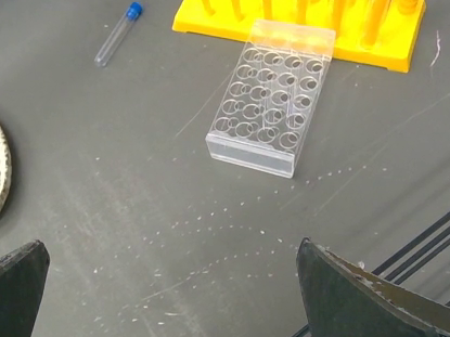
Operator: Do you need to move left to be aligned with the yellow test-tube rack at (375, 20)? Reply YES or NO.
Robot: NO.
Operator: Advance the TCP 35 cm along its approach direction: would it remain short of the yellow test-tube rack at (375, 20)? Reply YES or NO.
Robot: NO.
